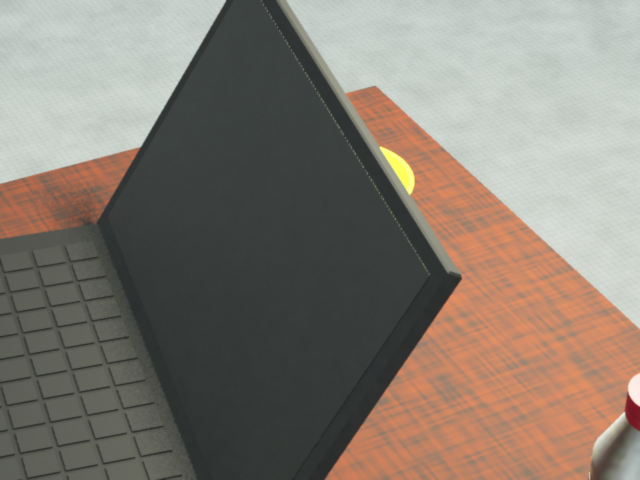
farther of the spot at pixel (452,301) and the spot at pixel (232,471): the spot at pixel (452,301)
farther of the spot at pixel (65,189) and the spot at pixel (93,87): the spot at pixel (93,87)
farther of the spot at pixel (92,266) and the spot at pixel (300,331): the spot at pixel (92,266)
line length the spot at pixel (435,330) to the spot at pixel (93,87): 144.0 cm
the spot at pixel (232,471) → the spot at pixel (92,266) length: 20.9 cm
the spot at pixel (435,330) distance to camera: 104.0 cm
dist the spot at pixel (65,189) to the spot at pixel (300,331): 31.2 cm
